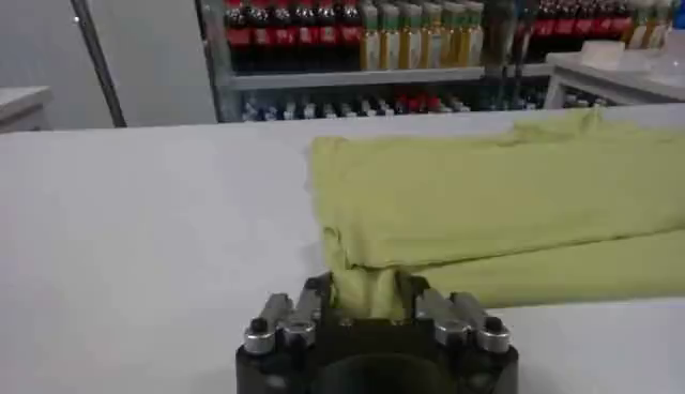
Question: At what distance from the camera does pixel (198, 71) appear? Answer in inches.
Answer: 65.4 inches

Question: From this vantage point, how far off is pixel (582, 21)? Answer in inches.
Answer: 39.9 inches

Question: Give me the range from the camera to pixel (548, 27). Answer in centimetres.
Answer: 106.8 centimetres

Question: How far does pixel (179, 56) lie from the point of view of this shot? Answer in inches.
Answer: 63.7 inches

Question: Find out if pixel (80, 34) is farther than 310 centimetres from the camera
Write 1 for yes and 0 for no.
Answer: 0

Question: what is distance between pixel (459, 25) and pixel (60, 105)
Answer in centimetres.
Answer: 182.9 centimetres

